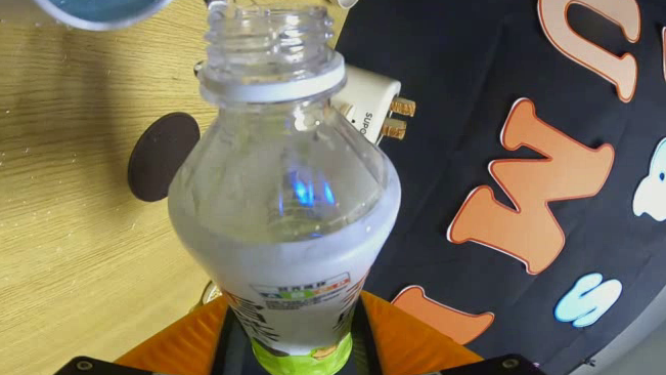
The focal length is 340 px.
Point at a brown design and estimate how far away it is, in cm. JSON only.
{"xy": [517, 231], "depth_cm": 57.0}
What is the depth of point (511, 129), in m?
0.557
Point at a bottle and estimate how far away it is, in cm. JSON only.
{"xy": [284, 190], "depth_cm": 7.3}
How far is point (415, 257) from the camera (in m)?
0.647
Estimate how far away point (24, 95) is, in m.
0.163
